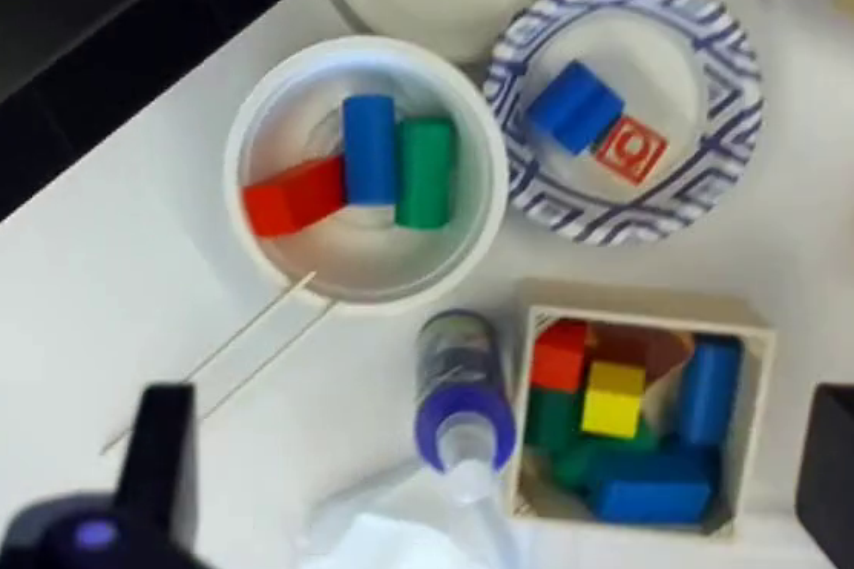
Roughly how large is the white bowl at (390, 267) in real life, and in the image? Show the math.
Real size ≈ 15.9 cm
Edges: (235, 123), (500, 220)
Apparent size = √((500 − 235)² + (220 − 123)²) = 282 px
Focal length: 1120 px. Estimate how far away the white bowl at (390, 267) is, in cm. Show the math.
Distance = focal length × real size ÷ apparent size = 1120 × 15.9 ÷ 282 = 63.1 cm
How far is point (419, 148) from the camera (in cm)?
64.3
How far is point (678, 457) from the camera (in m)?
0.663
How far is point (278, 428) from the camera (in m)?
0.728
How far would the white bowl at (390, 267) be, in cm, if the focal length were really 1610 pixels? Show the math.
Distance = focal length × real size ÷ apparent size = 1610 × 15.9 ÷ 282 = 90.8 cm
